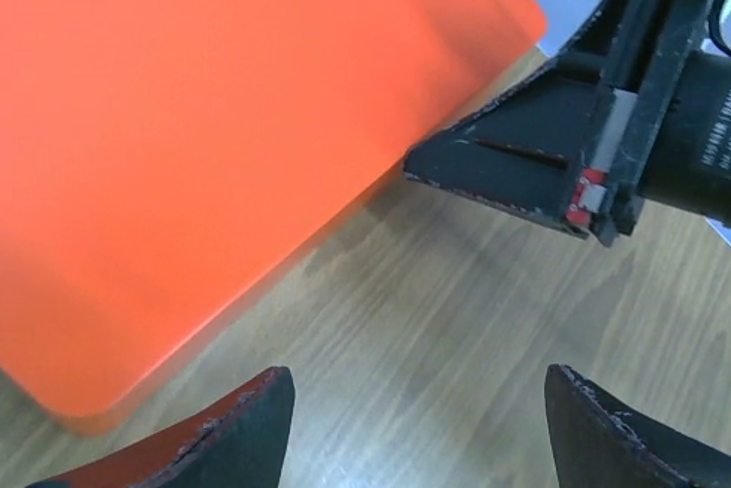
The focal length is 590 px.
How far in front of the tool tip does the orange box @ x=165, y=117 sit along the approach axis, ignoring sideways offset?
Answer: Roughly 11.2 centimeters ahead of the tips.
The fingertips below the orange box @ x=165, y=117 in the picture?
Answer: Yes.
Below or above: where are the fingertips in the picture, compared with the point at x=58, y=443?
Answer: In the picture, the fingertips are above the point at x=58, y=443.
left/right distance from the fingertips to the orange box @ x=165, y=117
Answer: About 9.4 centimeters to the left.
